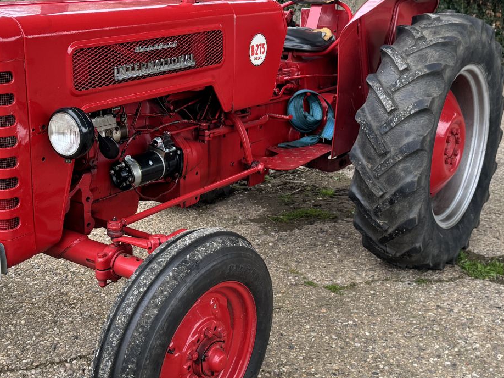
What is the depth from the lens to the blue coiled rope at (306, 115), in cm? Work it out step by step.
Edge pixels: (306, 89), (306, 146)
Actual span across the line of sight ~ 29.5 cm
Span in pixels = 146 - 89 = 57 px
Focal length ~ 720 px
Depth = focal length * actual span / span in pixels = 720 * 29.5 / 57 = 372.6 cm
